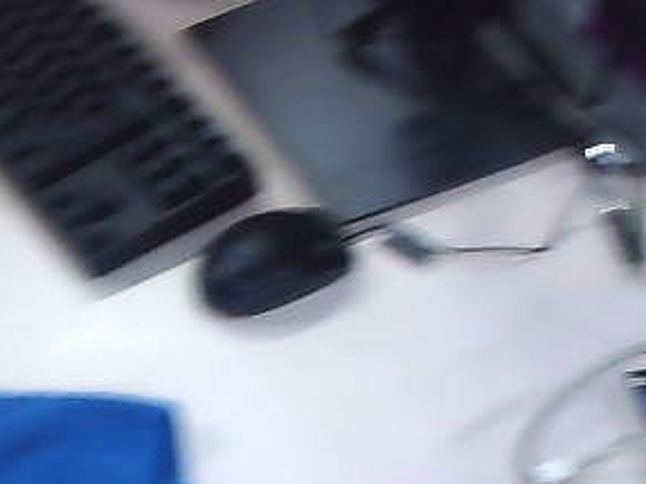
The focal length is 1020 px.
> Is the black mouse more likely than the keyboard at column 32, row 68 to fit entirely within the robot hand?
yes
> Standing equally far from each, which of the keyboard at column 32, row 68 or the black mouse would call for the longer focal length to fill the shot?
the black mouse
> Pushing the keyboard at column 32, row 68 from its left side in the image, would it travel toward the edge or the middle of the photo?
the middle
